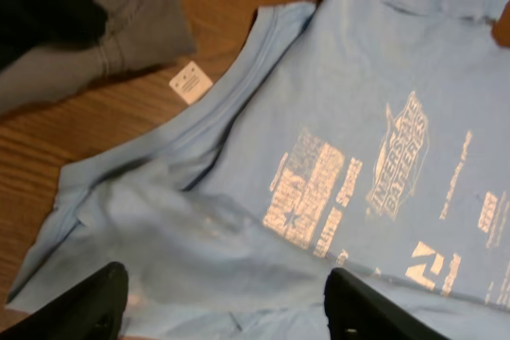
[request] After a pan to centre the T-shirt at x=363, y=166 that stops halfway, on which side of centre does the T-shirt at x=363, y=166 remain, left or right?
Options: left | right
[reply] right
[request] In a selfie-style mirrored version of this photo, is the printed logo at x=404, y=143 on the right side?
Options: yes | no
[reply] no
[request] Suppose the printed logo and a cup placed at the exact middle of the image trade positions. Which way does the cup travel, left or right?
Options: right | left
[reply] right
